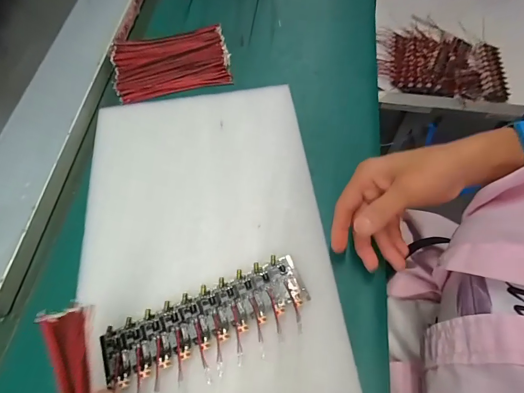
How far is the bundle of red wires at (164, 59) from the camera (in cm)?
39.7
